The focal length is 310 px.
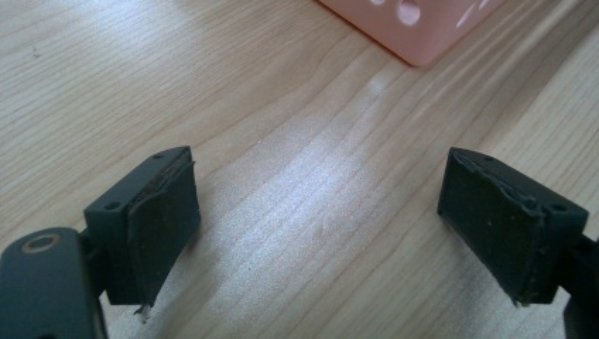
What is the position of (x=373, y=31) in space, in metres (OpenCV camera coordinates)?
(0.032, -0.060, 0.132)

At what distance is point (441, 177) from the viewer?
11.2 cm

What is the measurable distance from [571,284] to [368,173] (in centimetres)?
6.2

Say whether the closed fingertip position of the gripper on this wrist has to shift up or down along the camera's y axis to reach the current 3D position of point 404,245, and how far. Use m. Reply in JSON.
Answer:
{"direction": "down", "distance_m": 0.023}

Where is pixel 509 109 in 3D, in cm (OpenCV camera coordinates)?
(8.6, -2.5, 12.6)

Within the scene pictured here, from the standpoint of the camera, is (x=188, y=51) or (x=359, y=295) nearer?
(x=359, y=295)

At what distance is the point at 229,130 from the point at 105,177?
0.152 feet

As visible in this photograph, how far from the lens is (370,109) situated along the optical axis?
0.123 m

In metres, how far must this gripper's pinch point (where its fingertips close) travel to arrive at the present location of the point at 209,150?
0.044

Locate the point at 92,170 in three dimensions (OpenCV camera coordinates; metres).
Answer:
(-0.073, 0.000, 0.108)

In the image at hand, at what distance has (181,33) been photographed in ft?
0.444

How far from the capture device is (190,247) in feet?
0.324

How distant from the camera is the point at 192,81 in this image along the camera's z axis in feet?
0.410

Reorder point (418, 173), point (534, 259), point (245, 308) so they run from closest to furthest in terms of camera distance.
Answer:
point (534, 259) < point (245, 308) < point (418, 173)

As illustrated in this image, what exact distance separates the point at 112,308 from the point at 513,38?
0.630 ft

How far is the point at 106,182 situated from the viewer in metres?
0.106

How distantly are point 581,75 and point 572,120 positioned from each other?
0.087 ft

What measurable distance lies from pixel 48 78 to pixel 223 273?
108mm

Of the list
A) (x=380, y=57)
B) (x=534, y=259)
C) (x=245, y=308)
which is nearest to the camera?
(x=534, y=259)

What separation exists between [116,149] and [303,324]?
0.292 feet

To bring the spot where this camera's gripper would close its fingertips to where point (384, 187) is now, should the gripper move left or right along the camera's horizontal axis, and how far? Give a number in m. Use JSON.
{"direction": "right", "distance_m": 0.021}

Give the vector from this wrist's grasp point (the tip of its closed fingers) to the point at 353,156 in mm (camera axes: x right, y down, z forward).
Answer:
(10, -7, 3)

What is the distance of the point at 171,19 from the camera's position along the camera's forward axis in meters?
0.139

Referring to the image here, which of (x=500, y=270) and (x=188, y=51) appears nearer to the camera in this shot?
(x=500, y=270)

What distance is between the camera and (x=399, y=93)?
0.415ft

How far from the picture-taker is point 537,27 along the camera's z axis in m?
0.145

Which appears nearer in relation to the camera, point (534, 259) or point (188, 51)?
point (534, 259)
